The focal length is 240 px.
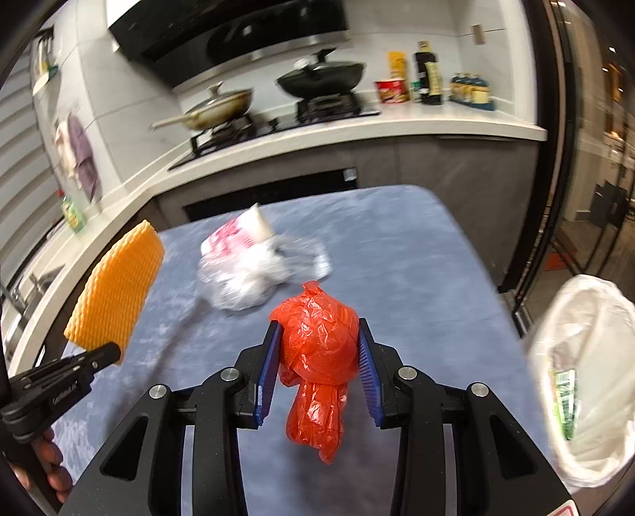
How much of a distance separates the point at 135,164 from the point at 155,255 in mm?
884

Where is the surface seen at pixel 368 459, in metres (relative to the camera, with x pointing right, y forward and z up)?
(0.035, 0.132, -0.136)

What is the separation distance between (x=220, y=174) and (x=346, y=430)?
720mm

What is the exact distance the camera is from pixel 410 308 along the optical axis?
0.220 metres

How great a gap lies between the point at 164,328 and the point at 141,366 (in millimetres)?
60

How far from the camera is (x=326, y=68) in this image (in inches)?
22.53

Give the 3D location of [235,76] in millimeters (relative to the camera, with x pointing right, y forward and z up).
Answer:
(-402, 867, 915)

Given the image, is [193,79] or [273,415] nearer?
[273,415]

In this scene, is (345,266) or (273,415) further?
(345,266)

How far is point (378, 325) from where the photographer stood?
0.215 meters

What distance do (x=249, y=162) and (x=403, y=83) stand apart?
0.688 meters

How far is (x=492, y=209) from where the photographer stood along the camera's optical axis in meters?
0.663

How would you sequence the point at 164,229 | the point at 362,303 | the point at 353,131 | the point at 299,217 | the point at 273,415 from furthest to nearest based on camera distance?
1. the point at 164,229
2. the point at 353,131
3. the point at 299,217
4. the point at 362,303
5. the point at 273,415

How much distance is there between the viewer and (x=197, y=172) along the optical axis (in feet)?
2.116

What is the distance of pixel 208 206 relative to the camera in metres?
0.742

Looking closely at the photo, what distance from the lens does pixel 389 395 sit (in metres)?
0.066

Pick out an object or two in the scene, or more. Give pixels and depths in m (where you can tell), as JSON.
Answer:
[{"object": "pink-printed white paper cup", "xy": [238, 234], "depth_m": 0.267}, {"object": "white bag", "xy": [587, 373]}, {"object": "crumpled red plastic bag", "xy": [318, 349], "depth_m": 0.097}, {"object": "kitchen counter", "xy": [357, 131], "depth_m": 0.552}, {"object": "crumpled clear plastic bag", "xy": [254, 278]}]

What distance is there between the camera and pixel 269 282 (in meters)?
0.256
